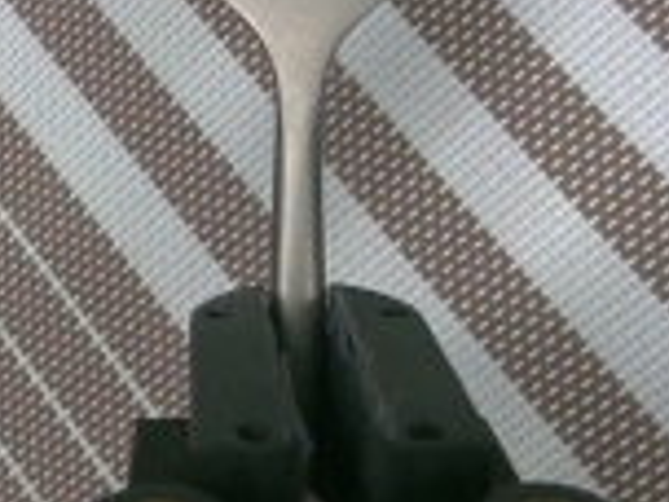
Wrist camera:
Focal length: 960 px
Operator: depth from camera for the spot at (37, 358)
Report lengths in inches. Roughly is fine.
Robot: 6
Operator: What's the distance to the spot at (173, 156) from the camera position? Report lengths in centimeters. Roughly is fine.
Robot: 15
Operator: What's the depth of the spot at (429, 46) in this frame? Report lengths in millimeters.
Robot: 147
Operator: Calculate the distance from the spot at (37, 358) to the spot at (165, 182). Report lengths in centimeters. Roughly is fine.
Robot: 4
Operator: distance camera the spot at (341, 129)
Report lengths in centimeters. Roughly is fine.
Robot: 15
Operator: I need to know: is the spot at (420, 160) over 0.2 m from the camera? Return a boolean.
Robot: false
